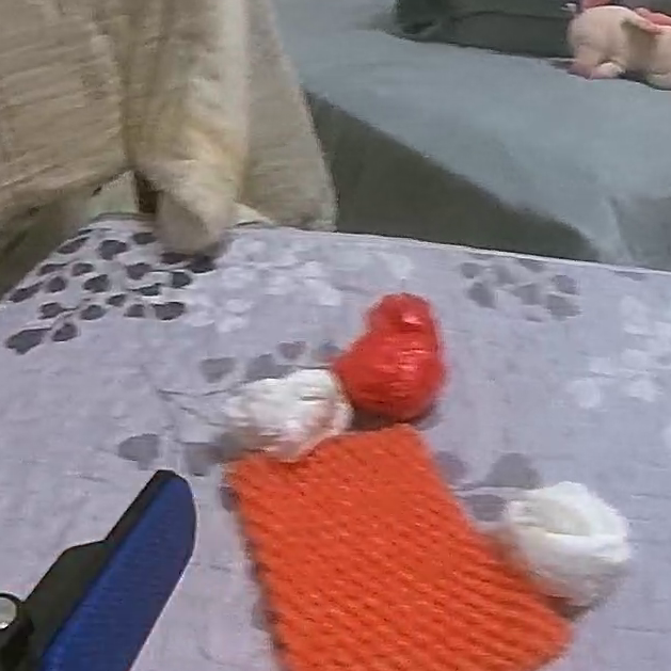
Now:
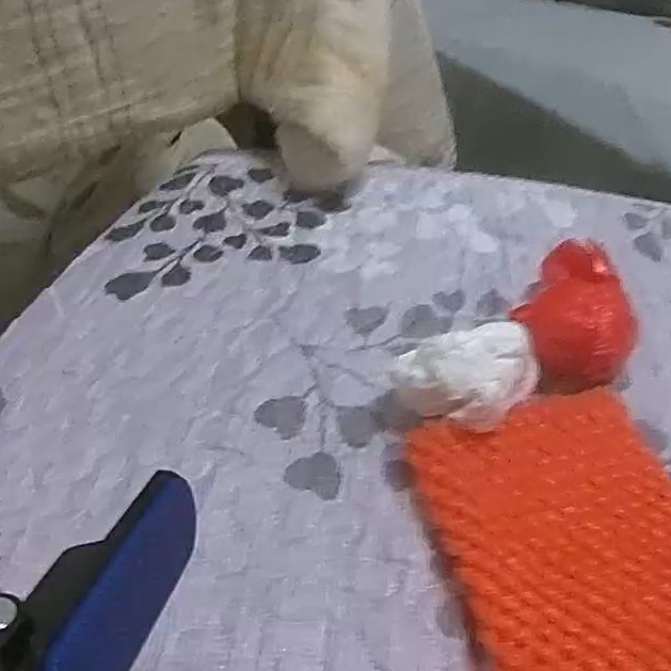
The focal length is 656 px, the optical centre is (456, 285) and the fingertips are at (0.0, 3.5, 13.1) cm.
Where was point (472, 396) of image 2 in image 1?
[278, 433]
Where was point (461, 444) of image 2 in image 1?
[274, 473]
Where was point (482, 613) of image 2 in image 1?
[278, 610]
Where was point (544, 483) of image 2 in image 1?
[340, 505]
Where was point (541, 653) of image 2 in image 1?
[323, 644]
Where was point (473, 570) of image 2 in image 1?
[273, 575]
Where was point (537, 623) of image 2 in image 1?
[321, 619]
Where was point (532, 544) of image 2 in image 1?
[324, 555]
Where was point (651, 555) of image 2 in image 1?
[427, 566]
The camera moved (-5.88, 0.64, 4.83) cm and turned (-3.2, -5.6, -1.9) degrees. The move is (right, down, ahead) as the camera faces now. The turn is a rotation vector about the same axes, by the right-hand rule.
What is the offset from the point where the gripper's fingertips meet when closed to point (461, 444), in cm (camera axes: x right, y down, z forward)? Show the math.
Match in image 1: (274, 473)
Lens distortion: too large to triangulate
Depth ~ 24.4 cm
Right of the camera = (x - centre x) * depth / focal length = (461 - 456) * 24.4 / 656 = 0.2 cm
Down from the camera = (y - centre y) * depth / focal length = (444 - 285) * 24.4 / 656 = 5.9 cm
Offset = (right, down, depth) - fingertips = (0.2, 5.9, 24.4) - (0.0, 3.5, 13.1) = (0.2, 2.4, 11.3) cm
Between the fingers? no
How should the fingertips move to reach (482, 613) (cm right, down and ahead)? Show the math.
Match in image 1: (278, 610)
Lens distortion: too large to triangulate
Depth ~ 19.0 cm
Right of the camera ~ 0.8 cm
Down from the camera ~ 10.4 cm
Offset = (right, down, depth) - fingertips = (0.8, 10.4, 19.0) - (0.0, 3.5, 13.1) = (0.8, 6.9, 5.9) cm
Between the fingers? no
